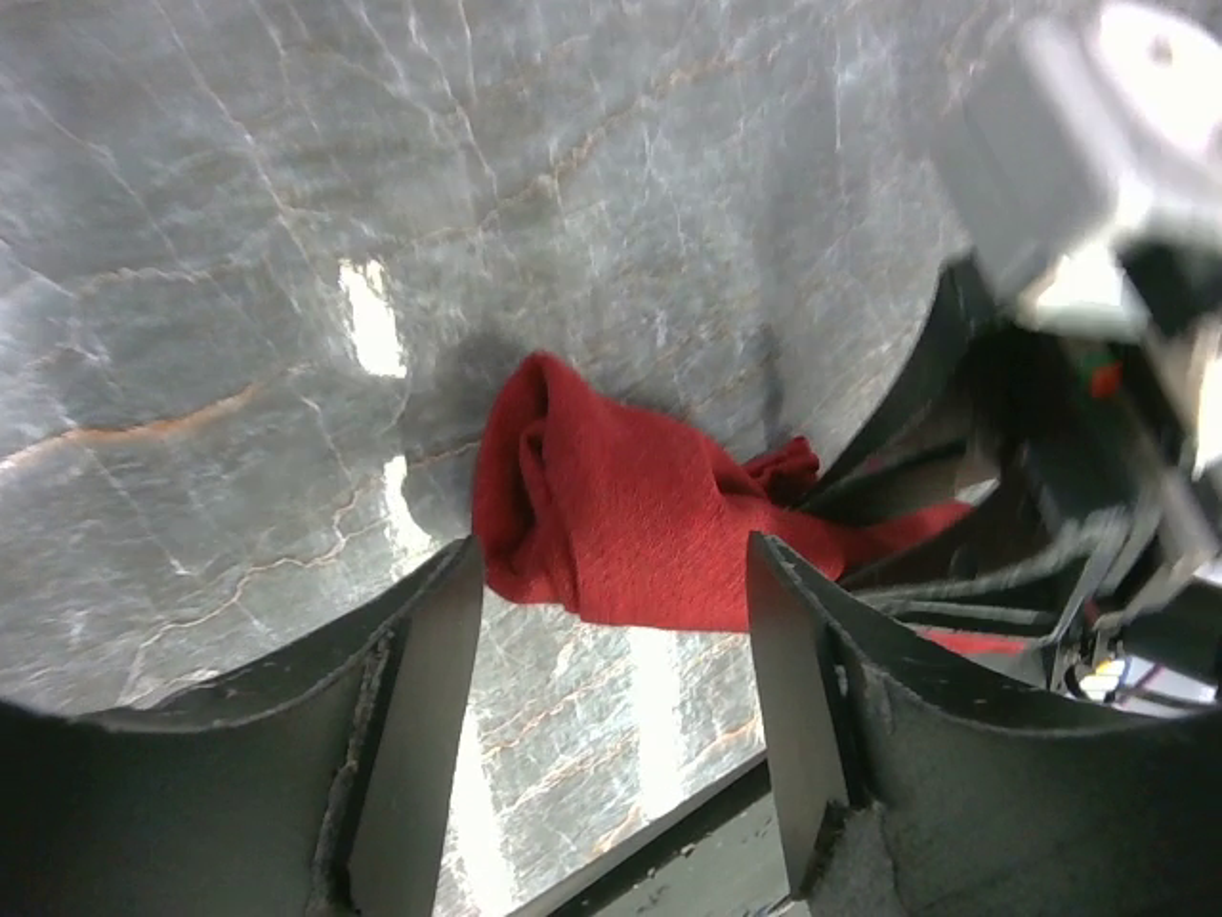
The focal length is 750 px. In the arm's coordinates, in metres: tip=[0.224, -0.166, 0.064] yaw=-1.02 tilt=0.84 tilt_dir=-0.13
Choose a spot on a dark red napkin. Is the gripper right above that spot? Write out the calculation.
Dark red napkin: pixel (613, 514)
Going straight down, the gripper lands at: (541, 516)
Gap right in the picture ≈ 0.014 m
Gap up in the picture ≈ 0.001 m
Picture right, in the arm's axes = (cos(yaw), sin(yaw)) = (cos(-1.02), sin(-1.02)) = (0.523, -0.852)
Picture up, in the arm's axes = (-sin(yaw), cos(yaw)) = (0.852, 0.523)
Move = gap right · picture right + gap up · picture up = 0.014 · (0.523, -0.852) + 0.001 · (0.852, 0.523) = (0.008, -0.011) m
Goal = tip + move = (0.224, -0.166) + (0.008, -0.011) = (0.232, -0.177) m
Length of the move = √(0.008² + (-0.011)²) = 0.014 m
Lined up (within 0.02 m)? 0.014 < 0.02, so yes
